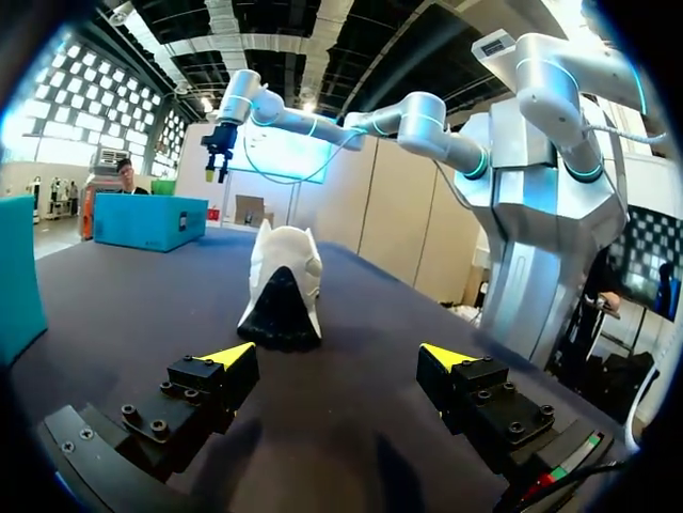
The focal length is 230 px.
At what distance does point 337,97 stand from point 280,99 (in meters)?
5.803

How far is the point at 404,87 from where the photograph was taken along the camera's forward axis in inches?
144.69

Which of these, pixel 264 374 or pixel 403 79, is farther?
pixel 403 79

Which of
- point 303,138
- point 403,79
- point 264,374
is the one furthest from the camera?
point 403,79

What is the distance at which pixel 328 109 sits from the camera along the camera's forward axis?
204.46 inches

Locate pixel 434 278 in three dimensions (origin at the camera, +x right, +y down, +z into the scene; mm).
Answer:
(1232, 214, 2731)

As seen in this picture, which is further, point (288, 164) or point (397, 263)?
point (397, 263)

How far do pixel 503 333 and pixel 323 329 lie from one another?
22.69 inches

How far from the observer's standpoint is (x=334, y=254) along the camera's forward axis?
862 millimetres

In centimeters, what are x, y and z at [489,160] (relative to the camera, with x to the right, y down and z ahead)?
(46.4, -31.2, 53.5)

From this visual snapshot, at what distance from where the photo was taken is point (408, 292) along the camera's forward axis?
0.531 metres

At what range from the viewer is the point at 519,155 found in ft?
1.220

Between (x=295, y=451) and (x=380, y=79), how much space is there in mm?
5294

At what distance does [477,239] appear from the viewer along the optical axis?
2731mm

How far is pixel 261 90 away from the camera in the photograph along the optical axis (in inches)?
20.85

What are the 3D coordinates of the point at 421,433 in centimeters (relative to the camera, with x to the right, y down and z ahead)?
(6.2, 13.1, 12.7)

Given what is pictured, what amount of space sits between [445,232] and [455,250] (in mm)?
299

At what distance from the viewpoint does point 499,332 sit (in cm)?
53.1

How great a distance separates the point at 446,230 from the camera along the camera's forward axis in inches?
102.80

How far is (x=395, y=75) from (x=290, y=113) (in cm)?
412.2

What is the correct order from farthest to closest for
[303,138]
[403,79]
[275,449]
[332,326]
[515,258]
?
[403,79] > [303,138] > [515,258] > [332,326] > [275,449]

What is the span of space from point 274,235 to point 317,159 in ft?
5.990

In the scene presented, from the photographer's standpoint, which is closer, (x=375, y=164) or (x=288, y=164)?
(x=288, y=164)
